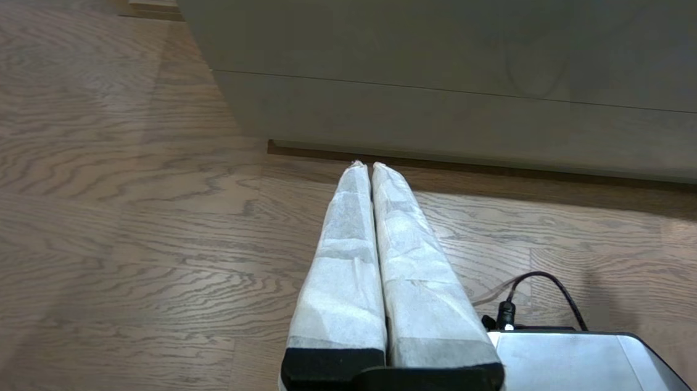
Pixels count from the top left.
Seen from the camera, the spot at column 29, row 344 lies at a depth of 828 millimeters.
Behind the spot at column 583, row 305, at a greater camera distance, sits the spot at column 8, row 105, by 148 millimeters.
In this image, the depth of the spot at column 256, row 288 is roughly 854 millimeters.
distance from the spot at column 643, row 93 to the spot at column 118, row 71 is roughly 1127 millimeters
Looking at the spot at column 201, row 276 and the spot at column 643, row 93, the camera sits closer to the spot at column 643, row 93.
